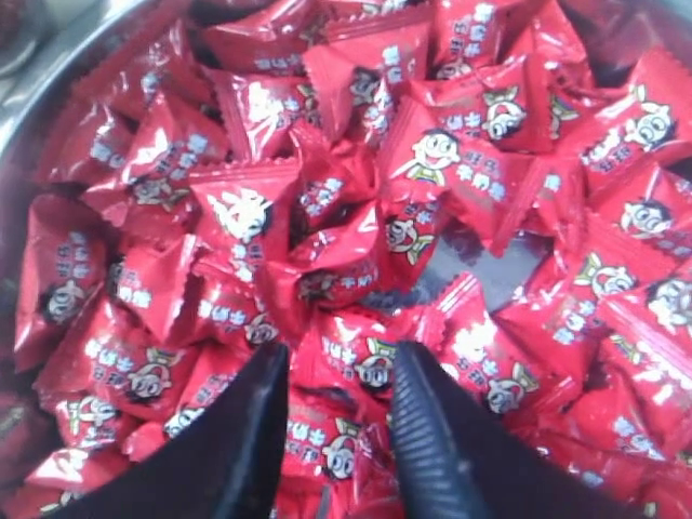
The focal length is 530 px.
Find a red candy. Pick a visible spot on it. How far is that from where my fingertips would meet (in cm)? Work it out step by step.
Where the fingertips would meet: pixel (341, 378), depth ~ 12.0 cm
Red candy: pixel (66, 249), depth ~ 14.7 cm
Forward = object depth - fingertip depth = 14.7 - 12.0 = 2.7 cm
Right of the fingertips ~ -7.5 cm
Down from the fingertips ~ -2.9 cm
Total distance = sqrt(forward**2 + right**2 + down**2) = sqrt(2.7**2 + (-7.5)**2 + (-2.9)**2) = 8.5 cm
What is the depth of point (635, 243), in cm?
14.4
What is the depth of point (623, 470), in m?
0.126
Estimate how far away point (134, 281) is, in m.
0.149
